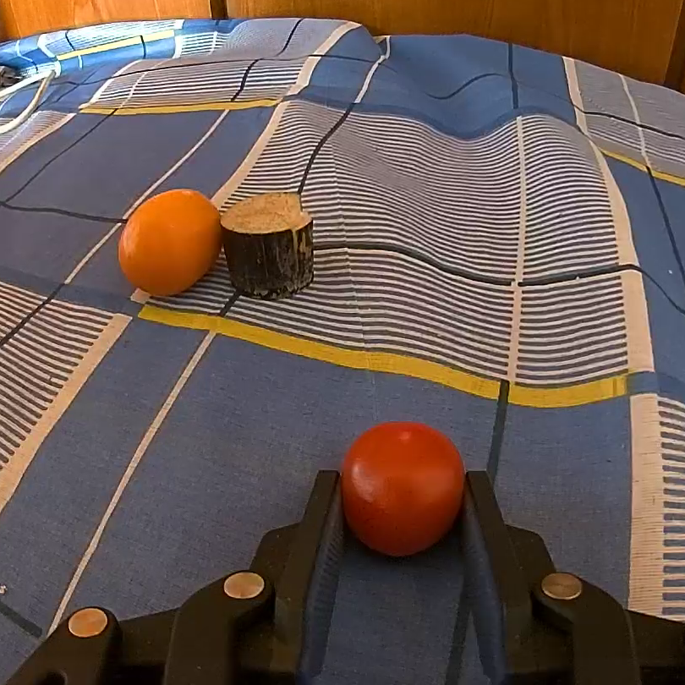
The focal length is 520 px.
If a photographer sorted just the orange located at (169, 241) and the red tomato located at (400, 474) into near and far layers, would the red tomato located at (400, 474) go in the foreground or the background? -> The foreground.
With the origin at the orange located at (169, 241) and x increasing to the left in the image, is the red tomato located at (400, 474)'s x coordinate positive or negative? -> Negative.
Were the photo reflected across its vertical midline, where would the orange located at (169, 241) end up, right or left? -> Right.
